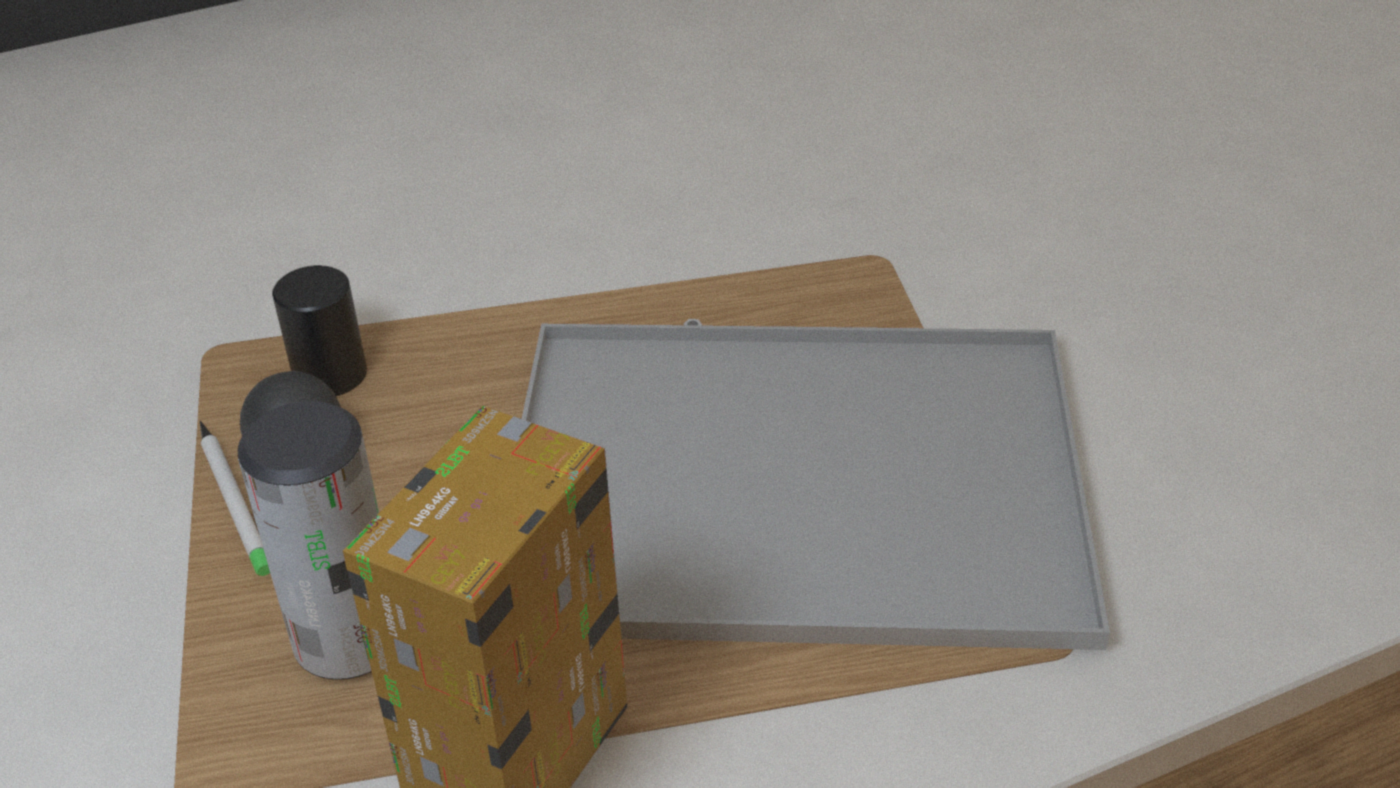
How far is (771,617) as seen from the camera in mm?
786

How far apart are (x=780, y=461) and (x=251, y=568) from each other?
0.279 metres

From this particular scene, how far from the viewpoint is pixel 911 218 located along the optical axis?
41.33 inches

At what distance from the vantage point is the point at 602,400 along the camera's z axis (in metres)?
0.913

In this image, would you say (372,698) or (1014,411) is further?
(1014,411)

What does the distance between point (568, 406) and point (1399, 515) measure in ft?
1.450

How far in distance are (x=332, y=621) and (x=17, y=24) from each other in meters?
0.733

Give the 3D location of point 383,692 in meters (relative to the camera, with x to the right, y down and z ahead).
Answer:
(-0.128, 0.120, 0.655)

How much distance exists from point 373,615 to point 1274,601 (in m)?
0.438

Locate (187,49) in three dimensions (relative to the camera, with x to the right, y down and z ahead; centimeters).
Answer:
(-39.4, -26.5, 125.1)

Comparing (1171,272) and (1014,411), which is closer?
(1014,411)

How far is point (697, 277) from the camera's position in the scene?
100.7 cm

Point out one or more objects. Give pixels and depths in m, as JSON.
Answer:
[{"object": "pen", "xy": [234, 501], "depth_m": 0.849}, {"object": "can", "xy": [312, 525], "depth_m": 0.697}]

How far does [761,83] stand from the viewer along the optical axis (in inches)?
46.75

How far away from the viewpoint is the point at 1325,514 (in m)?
0.835

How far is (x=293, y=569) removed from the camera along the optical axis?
71.5cm

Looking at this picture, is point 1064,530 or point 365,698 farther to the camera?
point 1064,530

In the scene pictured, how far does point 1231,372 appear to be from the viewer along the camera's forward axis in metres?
0.924
